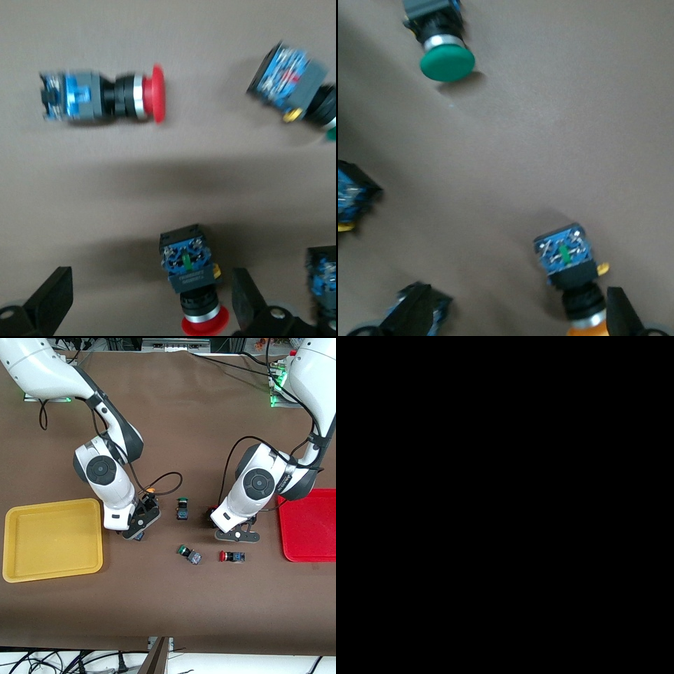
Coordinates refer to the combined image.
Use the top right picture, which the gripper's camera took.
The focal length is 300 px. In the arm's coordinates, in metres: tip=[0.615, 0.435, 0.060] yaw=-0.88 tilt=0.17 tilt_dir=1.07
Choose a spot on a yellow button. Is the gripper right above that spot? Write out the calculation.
Yellow button: pixel (573, 284)
Spot straight below the gripper: (532, 266)
Gap right in the image ≈ 0.030 m
Gap up in the image ≈ -0.004 m
Image right, in the arm's axes = (cos(yaw), sin(yaw)) = (cos(-0.88), sin(-0.88)) = (0.637, -0.771)
Image up, in the arm's axes = (-sin(yaw), cos(yaw)) = (0.771, 0.637)
Move = gap right × image right + gap up × image up = 0.030 × (0.637, -0.771) + (-0.004) × (0.771, 0.637) = (0.016, -0.026) m
Goal = tip + move = (0.615, 0.435) + (0.016, -0.026) = (0.631, 0.409) m
Length of the move = √(0.016² + (-0.026)²) = 0.031 m
Lined up (within 0.02 m)? 0.031 ≥ 0.02, so no
